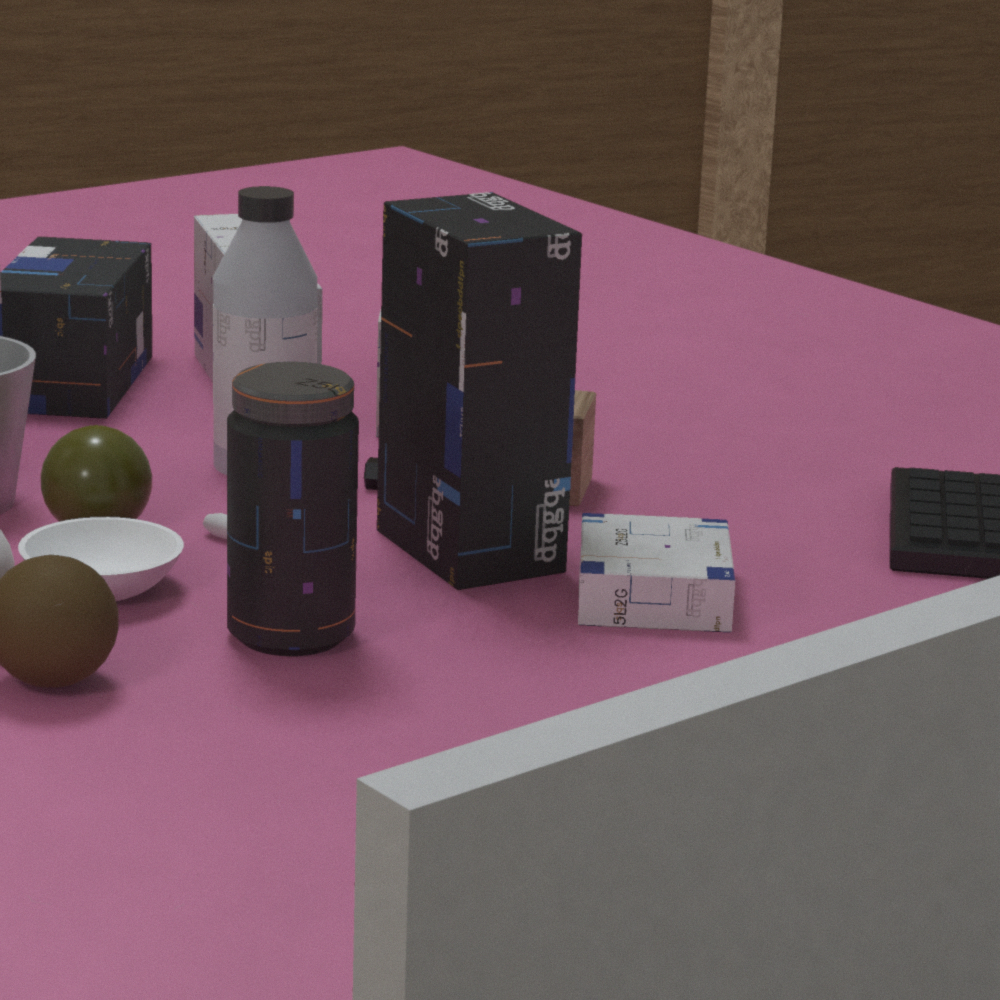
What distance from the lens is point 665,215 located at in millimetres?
4184

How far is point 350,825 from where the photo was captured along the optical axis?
1.038 m

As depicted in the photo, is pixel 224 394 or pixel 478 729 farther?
pixel 224 394

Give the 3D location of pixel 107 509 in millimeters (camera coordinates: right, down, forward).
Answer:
(-197, 5, 1306)

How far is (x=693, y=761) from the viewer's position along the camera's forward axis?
643 mm

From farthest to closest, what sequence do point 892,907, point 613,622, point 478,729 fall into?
point 613,622
point 478,729
point 892,907

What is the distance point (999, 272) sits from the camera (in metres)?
4.527

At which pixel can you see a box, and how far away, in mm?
(656, 573), 1235 mm

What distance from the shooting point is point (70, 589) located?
112.7cm

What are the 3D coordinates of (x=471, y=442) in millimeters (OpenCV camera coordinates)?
(-14, -28, 1256)

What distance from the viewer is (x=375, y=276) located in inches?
72.52

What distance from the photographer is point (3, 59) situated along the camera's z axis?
3.618 m

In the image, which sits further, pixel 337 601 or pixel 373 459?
pixel 373 459

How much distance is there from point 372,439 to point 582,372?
194mm

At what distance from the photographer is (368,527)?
1360 mm

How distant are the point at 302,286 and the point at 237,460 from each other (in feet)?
0.811

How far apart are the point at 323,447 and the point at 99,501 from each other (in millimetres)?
190

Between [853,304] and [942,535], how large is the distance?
0.503m
